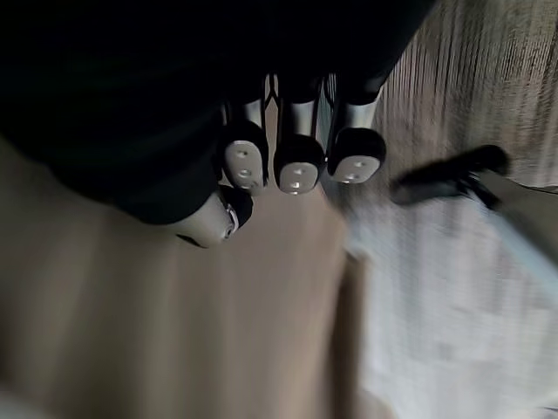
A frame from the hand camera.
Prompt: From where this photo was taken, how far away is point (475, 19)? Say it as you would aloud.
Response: thirty-eight centimetres

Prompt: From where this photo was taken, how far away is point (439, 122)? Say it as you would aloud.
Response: forty-five centimetres

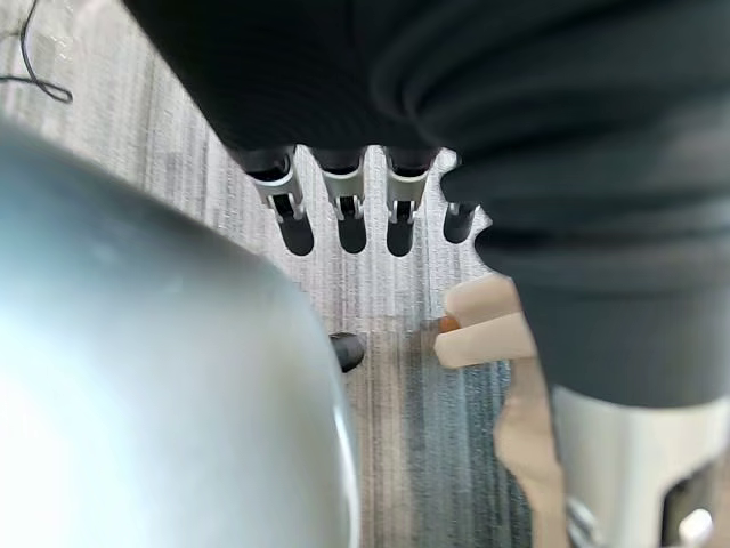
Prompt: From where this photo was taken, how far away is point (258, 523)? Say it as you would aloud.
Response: ten centimetres

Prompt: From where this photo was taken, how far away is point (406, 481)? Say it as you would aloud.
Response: fifty-six centimetres

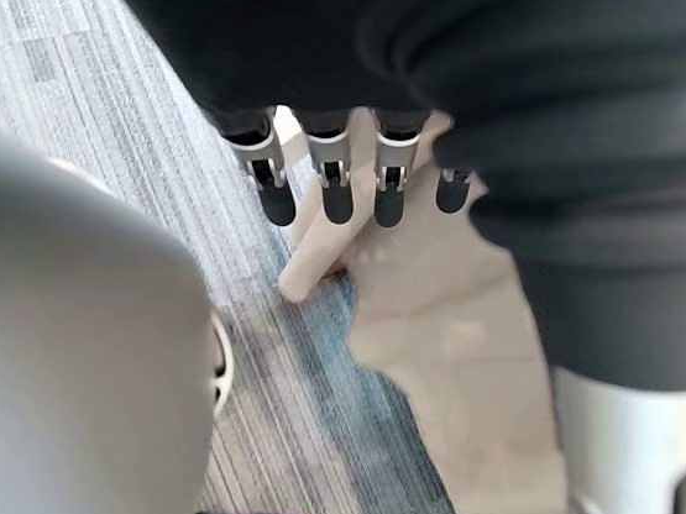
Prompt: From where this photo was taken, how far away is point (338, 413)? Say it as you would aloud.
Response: fifty-eight centimetres

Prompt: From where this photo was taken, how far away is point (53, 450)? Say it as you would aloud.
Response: eleven centimetres

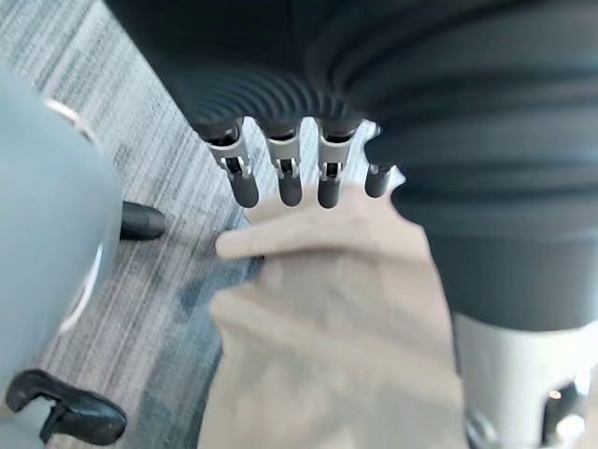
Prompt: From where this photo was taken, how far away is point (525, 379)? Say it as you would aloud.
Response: six centimetres

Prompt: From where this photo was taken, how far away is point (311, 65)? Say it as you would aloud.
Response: six centimetres

